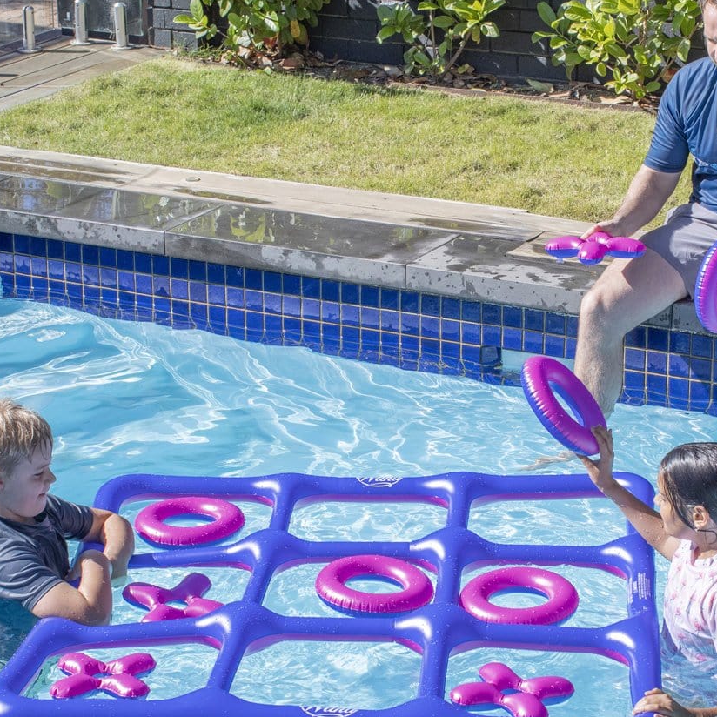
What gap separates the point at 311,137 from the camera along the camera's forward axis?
26.2 feet

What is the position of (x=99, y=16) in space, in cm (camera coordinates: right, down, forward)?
(-199, -263, 1053)

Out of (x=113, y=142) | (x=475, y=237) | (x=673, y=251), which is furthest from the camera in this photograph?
(x=113, y=142)

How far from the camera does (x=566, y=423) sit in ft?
12.0

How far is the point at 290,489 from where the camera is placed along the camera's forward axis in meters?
4.43

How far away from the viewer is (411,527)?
15.8 ft

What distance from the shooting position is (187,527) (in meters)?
4.35

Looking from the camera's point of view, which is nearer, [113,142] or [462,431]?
[462,431]

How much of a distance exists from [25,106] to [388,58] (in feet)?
8.29

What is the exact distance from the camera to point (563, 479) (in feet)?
14.5

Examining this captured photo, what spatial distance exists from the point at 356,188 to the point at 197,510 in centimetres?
297

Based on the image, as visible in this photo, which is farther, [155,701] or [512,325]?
[512,325]

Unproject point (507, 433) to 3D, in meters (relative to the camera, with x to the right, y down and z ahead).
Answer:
(0.60, 0.30, 5.50)

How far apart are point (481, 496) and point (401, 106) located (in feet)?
15.1

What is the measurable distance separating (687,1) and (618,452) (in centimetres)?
383

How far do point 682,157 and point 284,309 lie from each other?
186cm

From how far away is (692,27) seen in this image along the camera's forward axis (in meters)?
8.21

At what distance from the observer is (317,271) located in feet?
19.3

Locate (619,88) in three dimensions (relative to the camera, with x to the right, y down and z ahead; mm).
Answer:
(1629, -1683, 8525)

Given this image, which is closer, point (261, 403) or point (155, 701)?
point (155, 701)

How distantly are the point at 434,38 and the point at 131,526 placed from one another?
5828mm

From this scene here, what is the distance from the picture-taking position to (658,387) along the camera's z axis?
5487 millimetres

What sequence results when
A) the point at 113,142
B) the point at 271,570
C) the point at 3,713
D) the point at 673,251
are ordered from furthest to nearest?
the point at 113,142 → the point at 673,251 → the point at 271,570 → the point at 3,713
